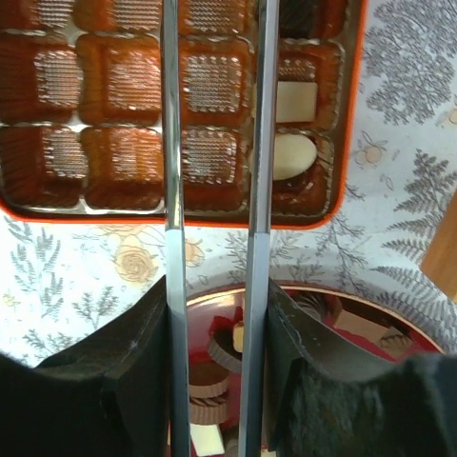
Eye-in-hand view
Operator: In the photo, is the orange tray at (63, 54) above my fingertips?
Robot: Yes.
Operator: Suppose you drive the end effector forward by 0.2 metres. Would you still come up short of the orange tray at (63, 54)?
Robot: No
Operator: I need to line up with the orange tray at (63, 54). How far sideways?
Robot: I'd say 86 millimetres left.
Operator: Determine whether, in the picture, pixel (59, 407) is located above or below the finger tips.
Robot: Pixel (59, 407) appears below the finger tips in the picture.
